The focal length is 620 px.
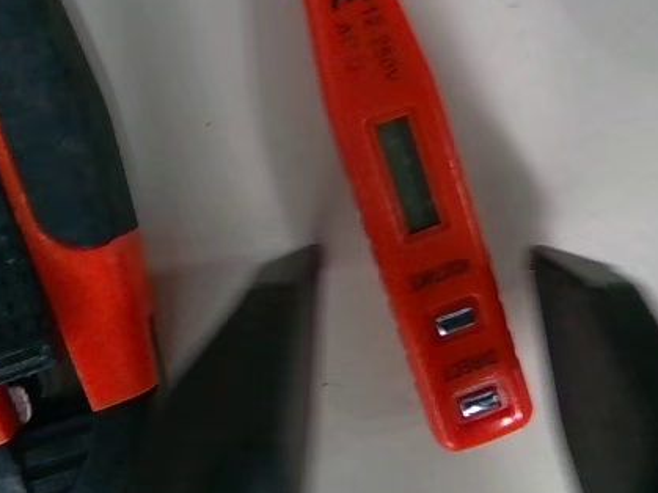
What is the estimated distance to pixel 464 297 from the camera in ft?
0.311

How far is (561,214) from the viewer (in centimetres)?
10.5

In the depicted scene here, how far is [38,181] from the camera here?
0.087 metres

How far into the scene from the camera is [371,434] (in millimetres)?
108

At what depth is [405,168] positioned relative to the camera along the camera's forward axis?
0.092 meters

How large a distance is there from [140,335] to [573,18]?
0.277ft

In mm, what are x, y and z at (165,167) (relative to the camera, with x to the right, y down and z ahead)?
(-26, -13, 100)

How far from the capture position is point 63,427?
3.69 inches

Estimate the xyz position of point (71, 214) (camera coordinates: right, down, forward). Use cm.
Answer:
(-3.5, -0.4, 8.8)

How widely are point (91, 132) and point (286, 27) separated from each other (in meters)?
0.033

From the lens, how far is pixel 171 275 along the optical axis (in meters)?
0.103

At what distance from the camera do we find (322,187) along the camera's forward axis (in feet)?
0.335

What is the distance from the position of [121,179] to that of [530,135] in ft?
0.214

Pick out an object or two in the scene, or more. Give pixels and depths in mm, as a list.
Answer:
- slim orange tester screwdriver (404, 171): 92 mm
- utility knife (8, 234): 87 mm

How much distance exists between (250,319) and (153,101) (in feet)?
0.124
